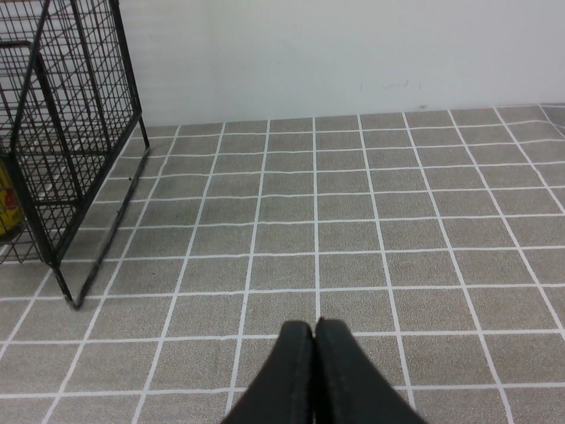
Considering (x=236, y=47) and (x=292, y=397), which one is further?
(x=236, y=47)

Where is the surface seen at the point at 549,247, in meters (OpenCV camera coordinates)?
(0.184, 0.025, 0.365)

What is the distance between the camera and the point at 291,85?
55.3 centimetres

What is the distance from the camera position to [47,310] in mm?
357

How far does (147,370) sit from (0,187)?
14.0cm

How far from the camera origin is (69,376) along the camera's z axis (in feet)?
1.011

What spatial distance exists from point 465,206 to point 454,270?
0.256 feet

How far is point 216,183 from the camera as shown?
0.474 m

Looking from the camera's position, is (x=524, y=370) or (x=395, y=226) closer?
(x=524, y=370)

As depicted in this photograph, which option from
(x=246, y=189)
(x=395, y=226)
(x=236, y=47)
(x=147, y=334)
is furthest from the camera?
(x=236, y=47)

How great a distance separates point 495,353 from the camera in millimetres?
295

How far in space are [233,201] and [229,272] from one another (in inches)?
3.57

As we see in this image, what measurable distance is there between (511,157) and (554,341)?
21.5 cm

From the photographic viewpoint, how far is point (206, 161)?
1.670 feet

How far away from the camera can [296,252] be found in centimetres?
38.4

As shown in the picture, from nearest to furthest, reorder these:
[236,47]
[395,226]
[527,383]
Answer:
[527,383] → [395,226] → [236,47]

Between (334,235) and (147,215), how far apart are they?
157 millimetres

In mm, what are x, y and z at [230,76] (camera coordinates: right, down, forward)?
(-53, -138, 548)

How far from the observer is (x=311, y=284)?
1.163 feet

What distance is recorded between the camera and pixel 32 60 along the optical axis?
318 mm

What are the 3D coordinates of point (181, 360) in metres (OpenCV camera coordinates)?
(-0.058, 0.086, 0.310)

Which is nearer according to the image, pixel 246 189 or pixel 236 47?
pixel 246 189

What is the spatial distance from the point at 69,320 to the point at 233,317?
0.107 metres
